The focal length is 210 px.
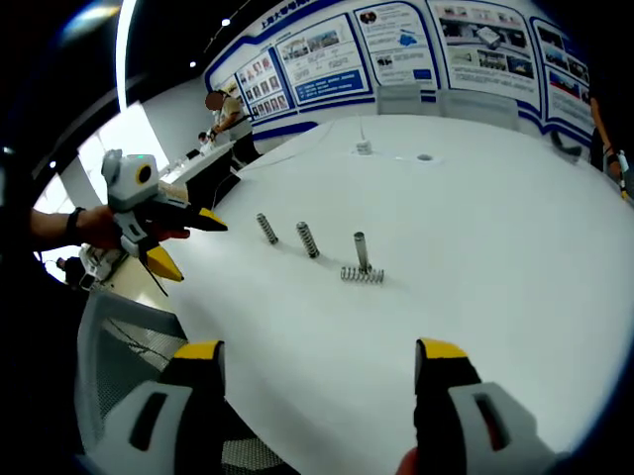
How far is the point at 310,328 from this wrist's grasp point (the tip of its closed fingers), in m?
0.101

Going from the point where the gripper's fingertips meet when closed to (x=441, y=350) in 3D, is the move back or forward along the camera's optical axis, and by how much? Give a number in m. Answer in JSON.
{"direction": "back", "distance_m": 0.042}

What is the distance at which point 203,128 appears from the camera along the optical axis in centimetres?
342.7

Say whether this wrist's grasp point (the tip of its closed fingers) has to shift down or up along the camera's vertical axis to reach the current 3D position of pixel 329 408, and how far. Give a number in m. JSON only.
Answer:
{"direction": "down", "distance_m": 0.088}

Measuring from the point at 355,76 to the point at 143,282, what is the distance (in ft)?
11.480

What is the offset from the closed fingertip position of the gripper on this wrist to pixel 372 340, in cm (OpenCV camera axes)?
(4.8, 3.4, 6.4)

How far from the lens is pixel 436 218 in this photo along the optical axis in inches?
11.26

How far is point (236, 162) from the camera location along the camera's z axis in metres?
2.154

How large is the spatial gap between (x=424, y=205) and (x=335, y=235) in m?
0.159

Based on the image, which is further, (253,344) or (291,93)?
(291,93)

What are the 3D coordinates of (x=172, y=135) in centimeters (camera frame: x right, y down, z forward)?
(-296.7, -220.9, 296.1)

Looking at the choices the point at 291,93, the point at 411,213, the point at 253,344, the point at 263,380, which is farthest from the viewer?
the point at 291,93

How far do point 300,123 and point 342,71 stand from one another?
109.7 cm

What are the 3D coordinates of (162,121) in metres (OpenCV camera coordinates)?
(-3.132, -2.462, 2.680)

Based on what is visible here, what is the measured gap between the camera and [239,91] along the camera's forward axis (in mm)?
2776

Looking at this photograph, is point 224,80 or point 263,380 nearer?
point 263,380

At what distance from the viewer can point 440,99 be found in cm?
69.9

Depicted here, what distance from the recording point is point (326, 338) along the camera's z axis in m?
0.205

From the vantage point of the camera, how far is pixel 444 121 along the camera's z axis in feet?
2.225

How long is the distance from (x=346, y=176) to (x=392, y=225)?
0.209 metres

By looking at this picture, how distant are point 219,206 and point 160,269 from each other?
1.489ft

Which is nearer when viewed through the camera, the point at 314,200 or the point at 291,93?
the point at 314,200

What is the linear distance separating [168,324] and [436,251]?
43.5 centimetres

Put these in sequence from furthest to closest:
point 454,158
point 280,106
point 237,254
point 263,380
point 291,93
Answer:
point 280,106, point 291,93, point 454,158, point 237,254, point 263,380

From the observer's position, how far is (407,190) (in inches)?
14.10

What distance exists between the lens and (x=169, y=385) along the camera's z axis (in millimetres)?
56

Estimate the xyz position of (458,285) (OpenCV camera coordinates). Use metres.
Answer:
(0.158, 0.046, 0.199)
